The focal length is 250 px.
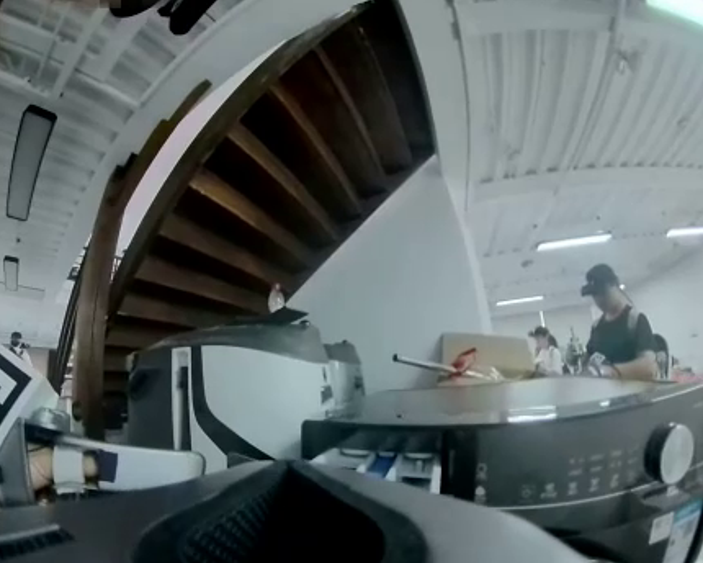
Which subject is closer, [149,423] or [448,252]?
[149,423]

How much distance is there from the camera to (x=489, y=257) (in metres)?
3.993

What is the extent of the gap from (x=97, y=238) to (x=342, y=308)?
5.665ft

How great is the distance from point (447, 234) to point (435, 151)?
2.172ft

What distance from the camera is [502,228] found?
3251mm

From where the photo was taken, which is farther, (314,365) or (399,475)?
(314,365)

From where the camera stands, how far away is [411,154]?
1.957 m

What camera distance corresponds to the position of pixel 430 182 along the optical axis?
198.5 centimetres

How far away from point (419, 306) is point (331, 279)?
27.33 inches

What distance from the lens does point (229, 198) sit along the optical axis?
1.195 m

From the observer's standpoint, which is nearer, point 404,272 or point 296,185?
point 296,185

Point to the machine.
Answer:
[555, 450]

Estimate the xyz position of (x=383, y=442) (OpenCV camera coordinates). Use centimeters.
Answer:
(4.5, 18.3, 25.1)

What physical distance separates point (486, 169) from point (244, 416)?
9.115 feet

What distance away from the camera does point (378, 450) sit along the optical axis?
0.248 metres

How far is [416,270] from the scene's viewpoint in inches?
71.39

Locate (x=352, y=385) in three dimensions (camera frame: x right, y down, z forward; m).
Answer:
(0.020, 0.565, 1.283)

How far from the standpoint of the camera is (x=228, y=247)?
1.407 metres

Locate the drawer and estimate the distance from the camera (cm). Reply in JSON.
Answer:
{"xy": [386, 460], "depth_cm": 23.8}
